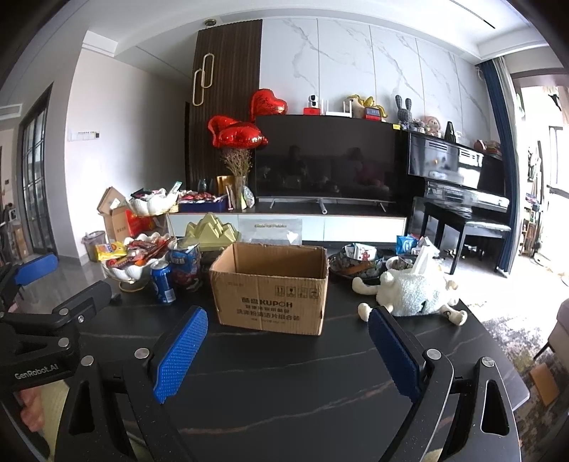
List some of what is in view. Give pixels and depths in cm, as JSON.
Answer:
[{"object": "television", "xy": [327, 164], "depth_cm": 171.0}, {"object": "white plush lamb", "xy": [414, 293], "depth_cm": 46.1}]

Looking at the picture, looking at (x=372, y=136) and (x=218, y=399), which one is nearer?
(x=218, y=399)

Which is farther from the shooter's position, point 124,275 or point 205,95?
point 205,95

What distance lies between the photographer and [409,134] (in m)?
1.415

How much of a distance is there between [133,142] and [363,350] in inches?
126.12

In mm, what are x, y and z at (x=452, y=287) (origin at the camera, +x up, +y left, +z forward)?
(-117, -448, 468)

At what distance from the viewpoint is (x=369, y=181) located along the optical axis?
5.733 ft

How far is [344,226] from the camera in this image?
1.594m

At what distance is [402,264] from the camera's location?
640 mm

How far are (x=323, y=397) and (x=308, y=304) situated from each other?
18.1 cm

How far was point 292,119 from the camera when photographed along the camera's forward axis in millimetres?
1566

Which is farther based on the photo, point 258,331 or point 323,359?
point 258,331

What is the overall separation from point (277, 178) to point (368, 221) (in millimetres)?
818

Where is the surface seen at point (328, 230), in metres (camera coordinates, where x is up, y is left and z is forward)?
(0.107, -0.300, 1.612)

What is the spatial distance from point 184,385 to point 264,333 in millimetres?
213

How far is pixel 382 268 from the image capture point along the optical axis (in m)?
0.671

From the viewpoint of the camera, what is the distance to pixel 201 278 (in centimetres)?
61.0

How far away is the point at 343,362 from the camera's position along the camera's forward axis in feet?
1.239
